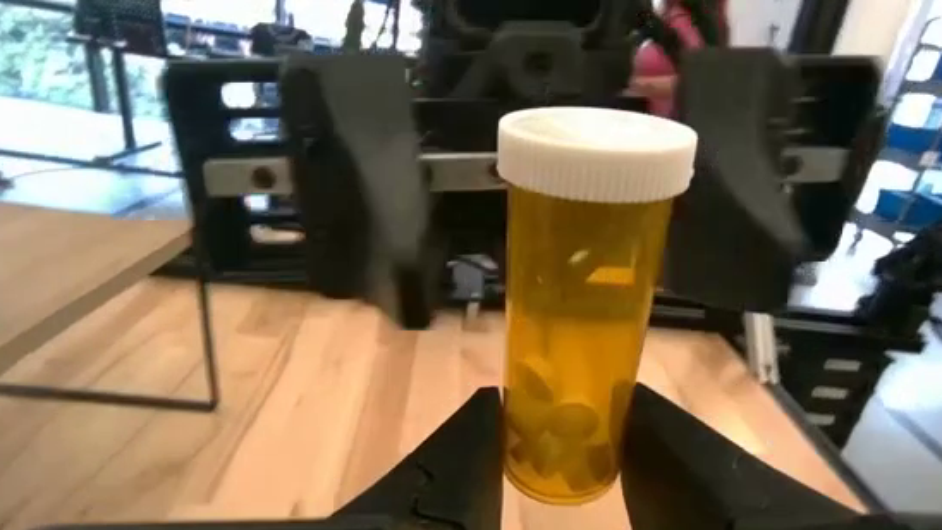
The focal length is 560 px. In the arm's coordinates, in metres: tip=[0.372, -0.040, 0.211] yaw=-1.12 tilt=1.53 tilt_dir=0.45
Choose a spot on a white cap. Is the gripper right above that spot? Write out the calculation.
White cap: at (580, 154)
Spot straight below the gripper: below the image
Gap right in the image ≈ -0.009 m
Gap up in the image ≈ -0.028 m (as if seen from straight overhead; perspective puts the point's pixel above the landing spot)
Image right, in the arm's axes = (cos(yaw), sin(yaw)) = (cos(-1.12), sin(-1.12)) = (0.436, -0.900)
Image up, in the arm's axes = (-sin(yaw), cos(yaw)) = (0.900, 0.436)
Move = gap right * image right + gap up * image up = -0.009 * (0.436, -0.900) + (-0.028) * (0.900, 0.436) = (-0.029, -0.004) m
Goal = tip + move = (0.372, -0.040) + (-0.029, -0.004) = (0.343, -0.044) m
Length of the move = sqrt((-0.029)^2 + (-0.004)^2) = 0.029 m
Lined up (within 0.02 m)? 0.029 >= 0.02, so no
